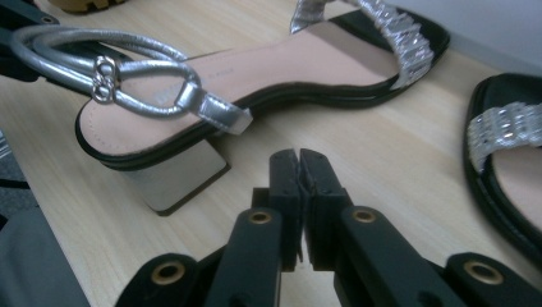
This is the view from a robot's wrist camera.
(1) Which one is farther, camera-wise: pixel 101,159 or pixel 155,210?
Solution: Pixel 155,210.
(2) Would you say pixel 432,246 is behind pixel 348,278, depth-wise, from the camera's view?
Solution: Yes.
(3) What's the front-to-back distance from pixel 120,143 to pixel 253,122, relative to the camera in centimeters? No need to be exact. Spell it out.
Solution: Seven centimetres.
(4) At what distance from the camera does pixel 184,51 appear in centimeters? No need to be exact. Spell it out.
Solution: Twenty-three centimetres.
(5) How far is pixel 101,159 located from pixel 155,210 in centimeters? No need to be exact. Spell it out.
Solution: Four centimetres.
